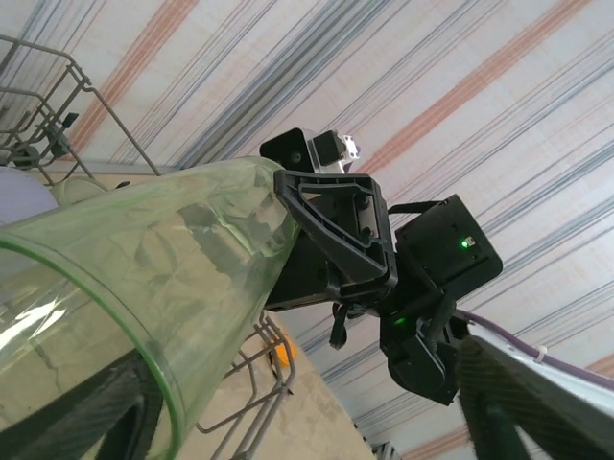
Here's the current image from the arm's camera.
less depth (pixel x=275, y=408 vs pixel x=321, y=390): pixel x=275, y=408
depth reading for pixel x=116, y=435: 7.9 cm
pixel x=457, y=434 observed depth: 73.1 cm
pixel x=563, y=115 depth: 61.3 cm
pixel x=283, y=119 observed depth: 78.0 cm
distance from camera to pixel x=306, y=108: 76.1 cm
